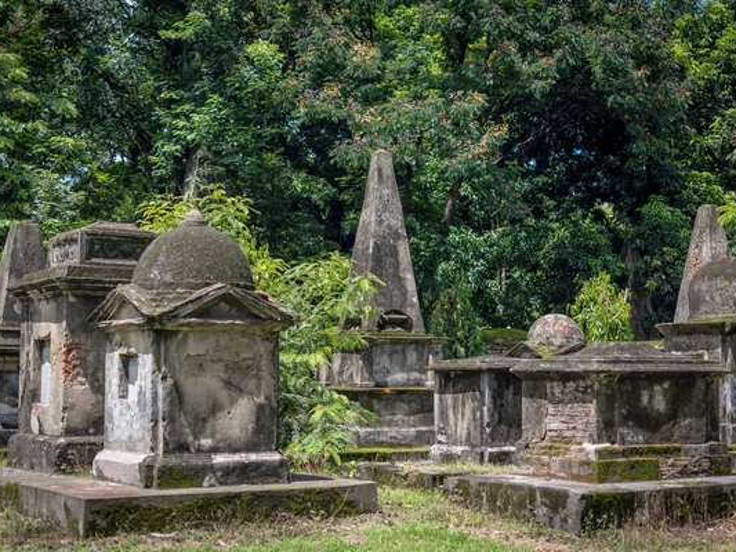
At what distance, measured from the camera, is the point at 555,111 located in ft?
103

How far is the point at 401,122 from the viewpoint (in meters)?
26.0

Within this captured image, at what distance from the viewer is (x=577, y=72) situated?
98.6 ft

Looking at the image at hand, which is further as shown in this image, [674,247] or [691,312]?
[674,247]

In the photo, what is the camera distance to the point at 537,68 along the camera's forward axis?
2732 cm

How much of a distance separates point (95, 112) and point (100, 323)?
18263 millimetres

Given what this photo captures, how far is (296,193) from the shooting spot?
90.7 ft

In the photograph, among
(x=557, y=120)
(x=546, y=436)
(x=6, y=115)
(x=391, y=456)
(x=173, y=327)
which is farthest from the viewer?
(x=557, y=120)

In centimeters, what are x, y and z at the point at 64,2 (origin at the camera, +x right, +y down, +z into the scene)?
(-777, -701, 2818)

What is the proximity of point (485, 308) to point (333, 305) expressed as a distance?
604 inches

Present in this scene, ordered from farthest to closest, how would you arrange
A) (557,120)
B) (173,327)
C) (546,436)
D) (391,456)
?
(557,120) > (391,456) > (546,436) > (173,327)

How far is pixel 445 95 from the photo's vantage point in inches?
1087

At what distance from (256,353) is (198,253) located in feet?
3.65

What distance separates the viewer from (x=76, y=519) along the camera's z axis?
8931 mm

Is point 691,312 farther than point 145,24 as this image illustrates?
No

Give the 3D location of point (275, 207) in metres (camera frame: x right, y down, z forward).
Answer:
(-2.32, -1.71, 27.58)

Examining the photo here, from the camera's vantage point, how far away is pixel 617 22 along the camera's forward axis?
93.3 feet

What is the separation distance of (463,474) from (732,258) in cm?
607

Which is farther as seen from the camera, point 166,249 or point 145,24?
point 145,24

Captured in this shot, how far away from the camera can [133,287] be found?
10422 millimetres

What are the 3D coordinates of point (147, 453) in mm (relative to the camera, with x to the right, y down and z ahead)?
(-2009, 1613, 10014)

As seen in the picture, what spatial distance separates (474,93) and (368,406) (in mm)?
11466

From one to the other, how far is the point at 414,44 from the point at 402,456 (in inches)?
591
